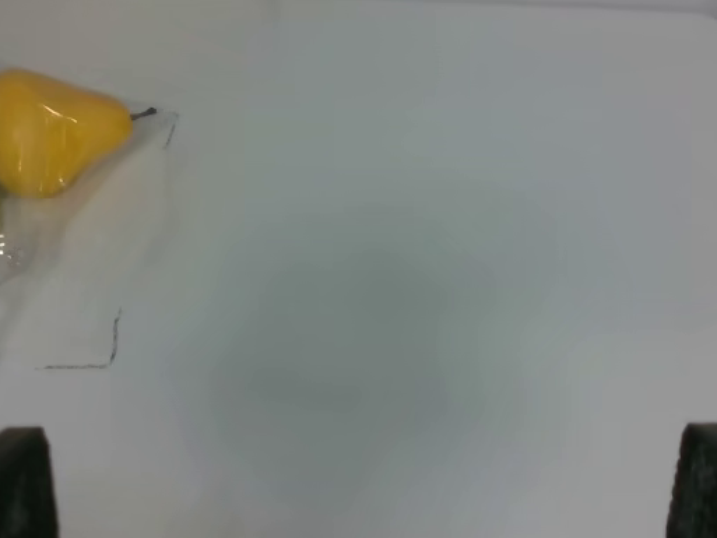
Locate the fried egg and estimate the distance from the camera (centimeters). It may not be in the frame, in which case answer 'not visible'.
not visible

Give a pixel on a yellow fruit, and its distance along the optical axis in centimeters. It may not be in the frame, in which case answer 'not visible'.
(42, 133), 49.9 cm

